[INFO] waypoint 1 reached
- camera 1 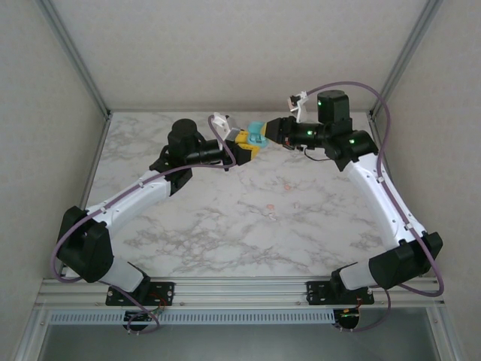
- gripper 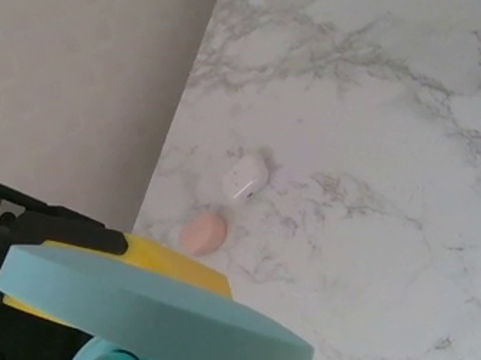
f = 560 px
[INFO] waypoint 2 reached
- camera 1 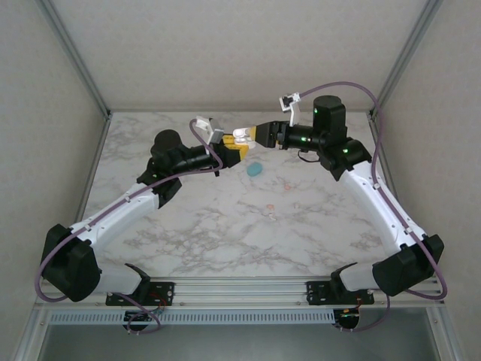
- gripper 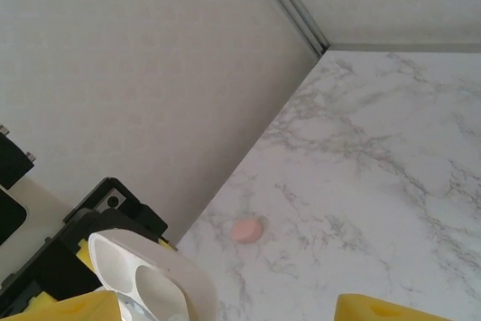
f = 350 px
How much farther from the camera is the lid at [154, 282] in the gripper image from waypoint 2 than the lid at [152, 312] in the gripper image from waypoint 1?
3.9 cm

